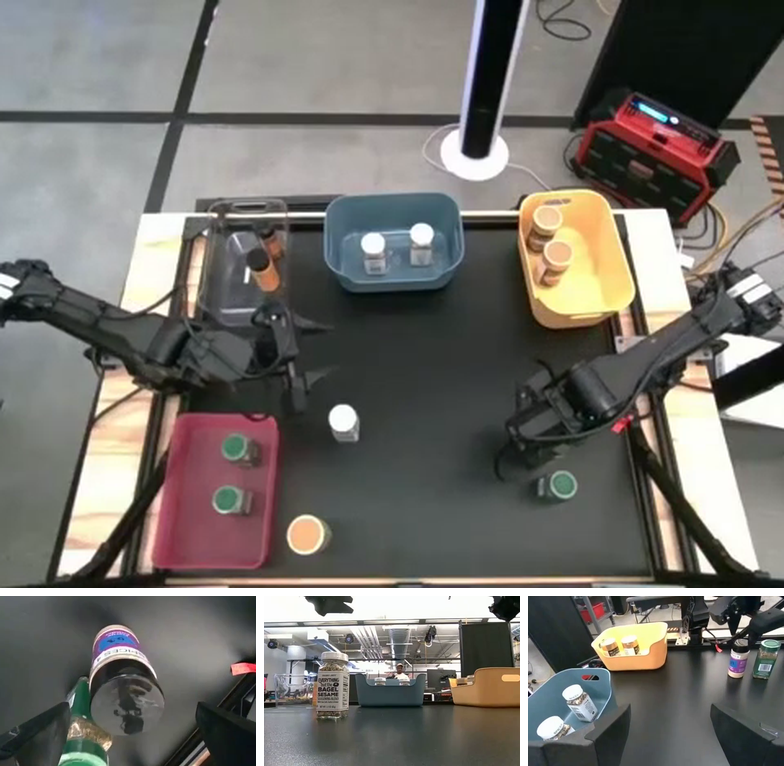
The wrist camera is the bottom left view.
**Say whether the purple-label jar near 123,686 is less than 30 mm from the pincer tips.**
Yes

